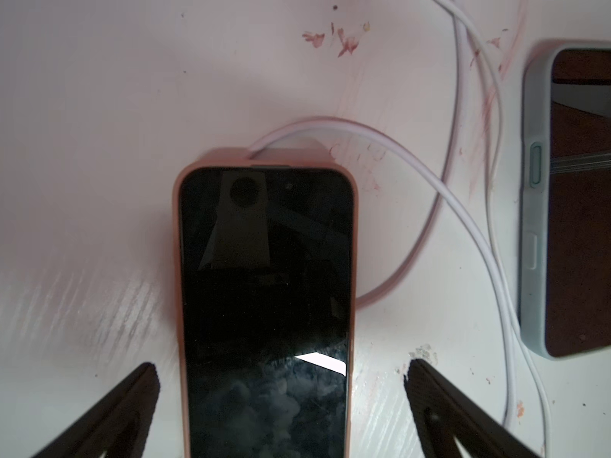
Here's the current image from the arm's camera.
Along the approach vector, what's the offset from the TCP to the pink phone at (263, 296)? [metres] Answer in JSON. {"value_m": 0.023}
